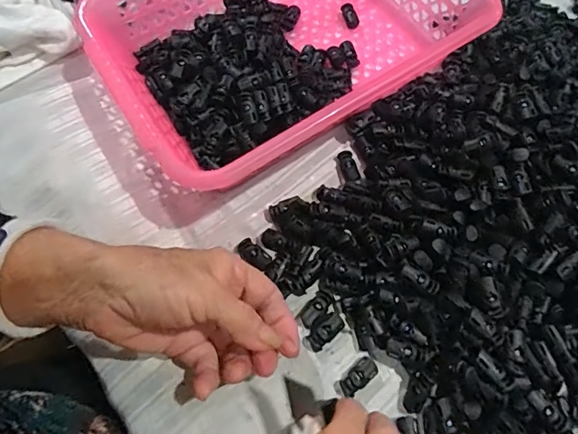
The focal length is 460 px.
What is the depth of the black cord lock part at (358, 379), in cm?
30.7
